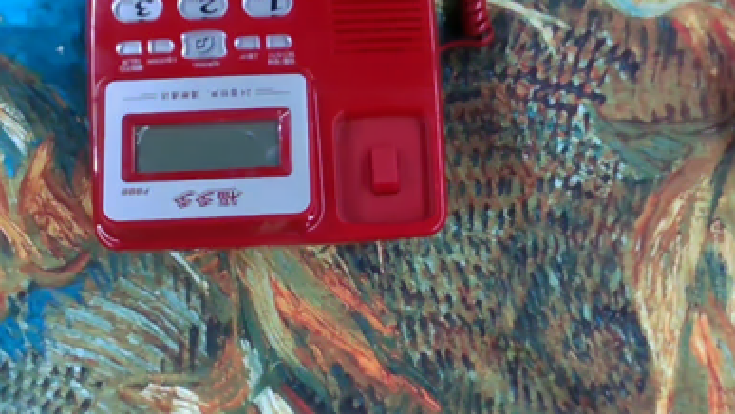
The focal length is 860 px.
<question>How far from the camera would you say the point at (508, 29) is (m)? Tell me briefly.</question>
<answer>The distance from the camera to the point at (508, 29) is 0.451 m.</answer>
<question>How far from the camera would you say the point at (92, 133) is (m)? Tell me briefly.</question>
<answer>The distance from the camera to the point at (92, 133) is 0.386 m.</answer>
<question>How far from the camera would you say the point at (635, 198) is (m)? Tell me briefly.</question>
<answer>The distance from the camera to the point at (635, 198) is 0.456 m.</answer>
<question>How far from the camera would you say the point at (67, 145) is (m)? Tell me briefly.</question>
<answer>The distance from the camera to the point at (67, 145) is 0.436 m.</answer>
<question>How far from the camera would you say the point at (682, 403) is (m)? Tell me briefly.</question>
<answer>The distance from the camera to the point at (682, 403) is 0.458 m.</answer>
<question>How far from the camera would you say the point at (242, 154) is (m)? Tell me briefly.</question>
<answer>The distance from the camera to the point at (242, 154) is 0.385 m.</answer>
